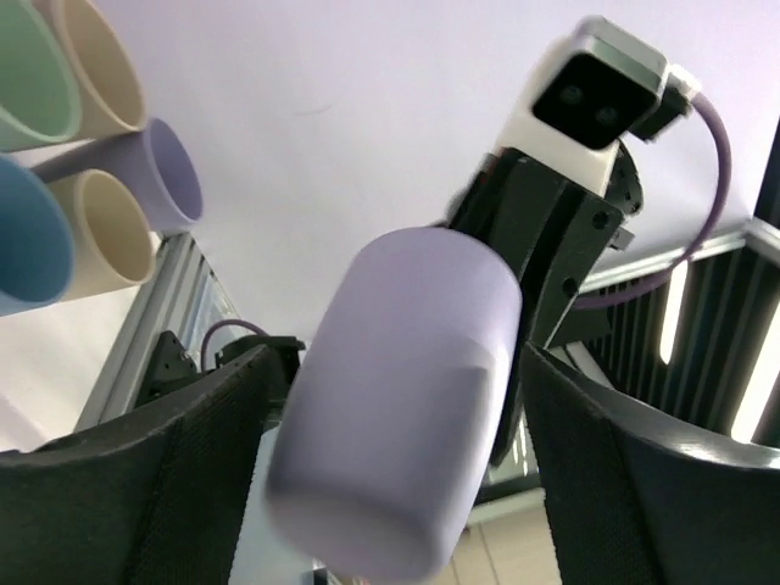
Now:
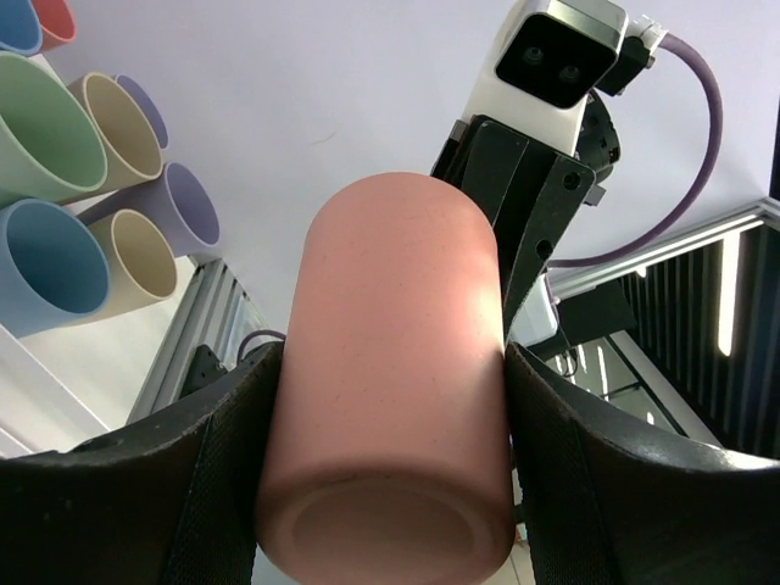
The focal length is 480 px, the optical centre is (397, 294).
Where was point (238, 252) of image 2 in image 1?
[213, 228]
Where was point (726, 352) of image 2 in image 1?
[666, 359]
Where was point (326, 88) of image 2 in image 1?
[326, 53]
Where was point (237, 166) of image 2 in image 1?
[216, 130]
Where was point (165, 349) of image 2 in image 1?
[124, 334]
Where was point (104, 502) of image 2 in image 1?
on the gripper
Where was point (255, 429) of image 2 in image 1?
on the gripper
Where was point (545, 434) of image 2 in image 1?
on the gripper
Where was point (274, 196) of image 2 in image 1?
[256, 169]
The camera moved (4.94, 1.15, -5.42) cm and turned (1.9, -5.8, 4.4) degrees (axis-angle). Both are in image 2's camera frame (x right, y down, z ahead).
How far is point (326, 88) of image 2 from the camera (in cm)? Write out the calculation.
In image 1: (326, 53)
Lens distortion: small
With the camera's turn undone = (326, 53) rotated by (-1.9, 5.8, -4.4) degrees = (359, 79)
Disparity in x = 359 - 326 = 33 px
Pixels from centre = 359 - 397 = -38 px
Depth = (focal length * move right - pixels from centre * move ahead) / disparity = (480 * 4.94 - (-38) * (-5.42)) / 33 = (2371.2 - 205.96) / 33 = 2165.24 / 33 = 65.6 cm
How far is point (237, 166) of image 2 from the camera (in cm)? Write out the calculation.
In image 1: (216, 130)
Lens distortion: small
With the camera's turn undone = (216, 130) rotated by (-1.9, 5.8, -4.4) degrees = (260, 165)
Disparity in x = 260 - 237 = 23 px
Pixels from centre = 260 - 397 = -137 px
Depth = (focal length * move right - pixels from centre * move ahead) / disparity = (480 * 4.94 - (-137) * (-5.42)) / 23 = (2371.2 - 742.54) / 23 = 1628.66 / 23 = 70.8 cm
